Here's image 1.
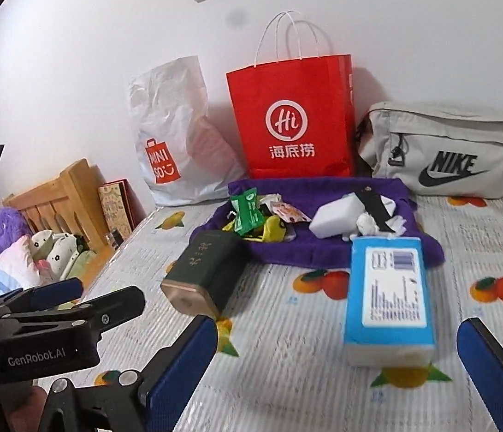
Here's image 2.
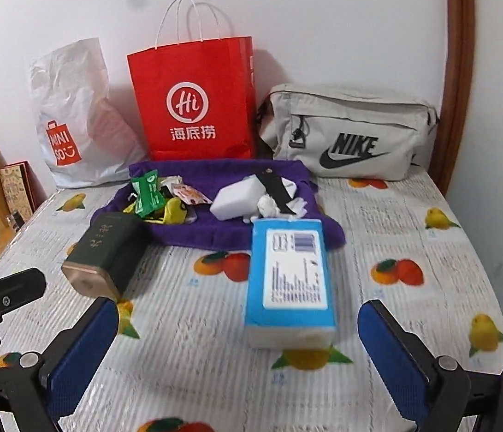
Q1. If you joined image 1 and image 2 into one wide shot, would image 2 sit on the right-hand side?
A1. Yes.

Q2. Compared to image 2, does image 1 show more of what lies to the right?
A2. No.

